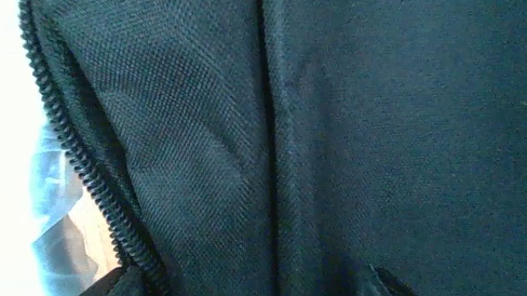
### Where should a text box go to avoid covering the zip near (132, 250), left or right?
Right

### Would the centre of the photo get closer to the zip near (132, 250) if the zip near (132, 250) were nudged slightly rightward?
Yes

